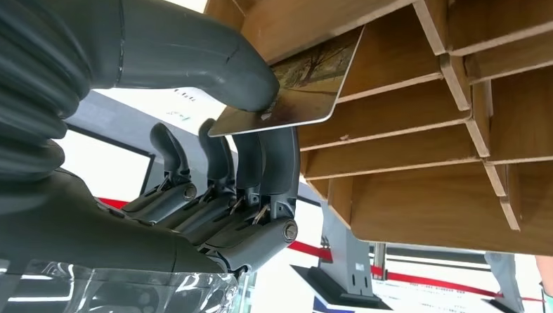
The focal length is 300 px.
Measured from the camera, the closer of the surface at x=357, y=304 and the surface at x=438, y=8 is the surface at x=438, y=8.
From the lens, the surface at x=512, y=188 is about 14.6 centimetres away.
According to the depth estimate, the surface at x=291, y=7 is 15.1 centimetres from the camera.
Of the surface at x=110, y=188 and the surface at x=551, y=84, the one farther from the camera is the surface at x=110, y=188.
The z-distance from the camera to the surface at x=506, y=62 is 10.7 centimetres.
